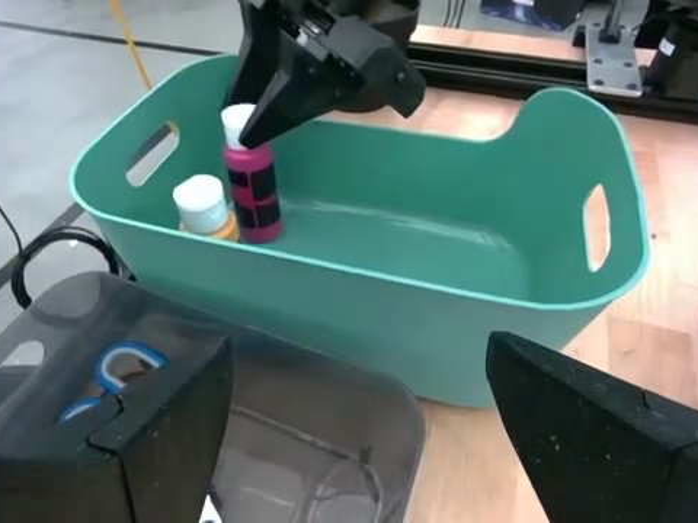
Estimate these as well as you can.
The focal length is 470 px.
Q: Give me the range from the camera to the tray located at (279, 435). (Unit: centimetres)
A: Roughly 26.4 cm.
Q: Distance, the surface at (652, 147) to the tray located at (279, 435) in centimetres?
A: Just about 43.5 cm.
Q: Which has the larger distance to the camera, the surface at (3, 183) or the surface at (55, 55)?
A: Looks like the surface at (55, 55).
